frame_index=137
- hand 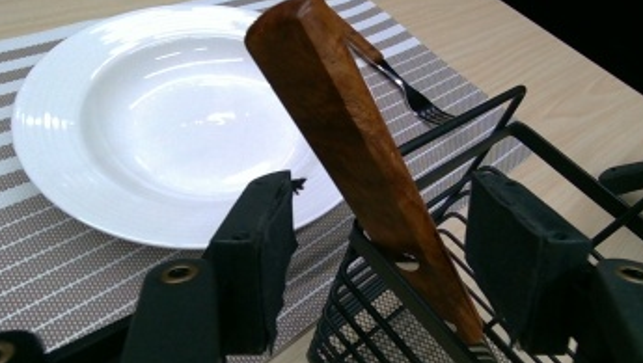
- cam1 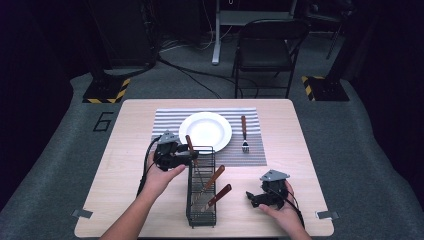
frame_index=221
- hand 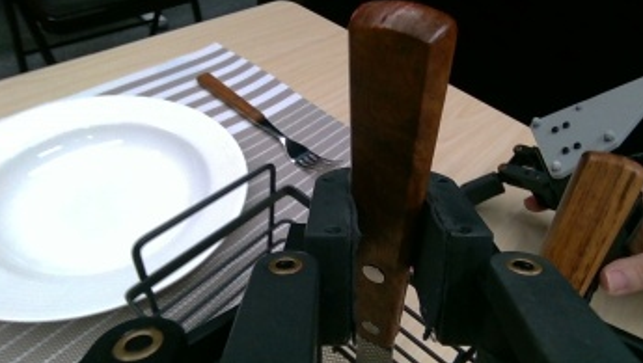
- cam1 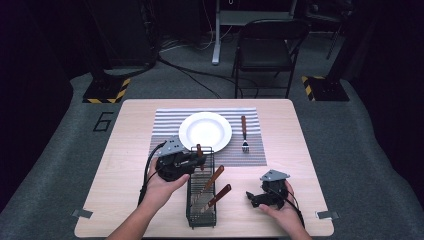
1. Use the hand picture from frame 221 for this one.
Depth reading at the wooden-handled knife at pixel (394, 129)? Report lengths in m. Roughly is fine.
0.08 metres
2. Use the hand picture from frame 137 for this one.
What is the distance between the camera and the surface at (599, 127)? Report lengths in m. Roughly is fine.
0.36 metres
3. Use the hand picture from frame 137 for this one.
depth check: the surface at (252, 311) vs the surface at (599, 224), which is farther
the surface at (599, 224)
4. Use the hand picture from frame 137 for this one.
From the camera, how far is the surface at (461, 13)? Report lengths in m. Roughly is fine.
0.44 metres
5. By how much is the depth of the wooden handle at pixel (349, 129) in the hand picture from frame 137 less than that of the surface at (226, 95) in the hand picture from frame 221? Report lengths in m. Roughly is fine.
0.35 metres
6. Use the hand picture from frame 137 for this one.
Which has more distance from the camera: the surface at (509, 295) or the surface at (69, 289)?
the surface at (69, 289)
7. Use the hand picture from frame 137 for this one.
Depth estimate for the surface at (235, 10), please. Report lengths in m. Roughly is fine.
0.32 metres
